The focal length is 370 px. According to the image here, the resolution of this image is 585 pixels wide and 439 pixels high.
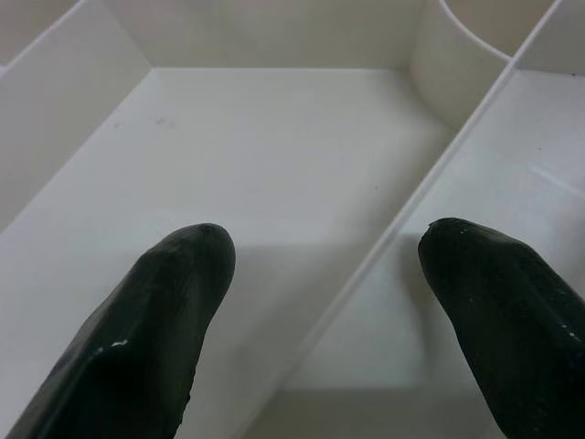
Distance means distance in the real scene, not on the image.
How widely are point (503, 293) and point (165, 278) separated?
0.062 m

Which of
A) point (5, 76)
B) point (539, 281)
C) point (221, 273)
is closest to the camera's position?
point (539, 281)

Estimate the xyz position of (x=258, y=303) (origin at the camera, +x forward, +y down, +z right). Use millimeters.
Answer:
(112, 25, -11)

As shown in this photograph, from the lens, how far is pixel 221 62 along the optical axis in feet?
0.617

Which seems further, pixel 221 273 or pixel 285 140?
pixel 285 140

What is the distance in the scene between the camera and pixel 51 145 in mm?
173

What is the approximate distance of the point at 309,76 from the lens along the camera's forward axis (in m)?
0.172

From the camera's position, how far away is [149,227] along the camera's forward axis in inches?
5.83

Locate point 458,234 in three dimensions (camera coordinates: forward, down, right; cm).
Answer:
(8.6, 0.3, 3.8)

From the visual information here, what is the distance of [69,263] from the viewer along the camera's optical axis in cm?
15.0

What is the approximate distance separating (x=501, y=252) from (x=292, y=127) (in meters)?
0.106

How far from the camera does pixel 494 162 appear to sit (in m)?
0.117

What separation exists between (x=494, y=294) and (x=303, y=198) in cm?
7.7

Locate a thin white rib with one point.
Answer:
(387, 237)

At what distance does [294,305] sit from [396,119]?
0.286 feet

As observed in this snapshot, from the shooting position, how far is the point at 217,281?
8.9 cm

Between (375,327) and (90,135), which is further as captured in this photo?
(90,135)

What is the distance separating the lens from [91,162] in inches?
7.04
